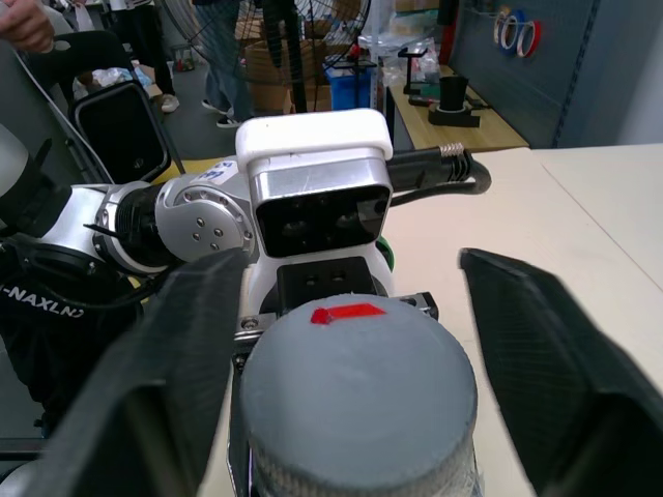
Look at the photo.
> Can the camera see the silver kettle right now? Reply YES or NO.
NO.
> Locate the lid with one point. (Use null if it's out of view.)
x=357, y=395
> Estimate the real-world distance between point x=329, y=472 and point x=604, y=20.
41 inches.
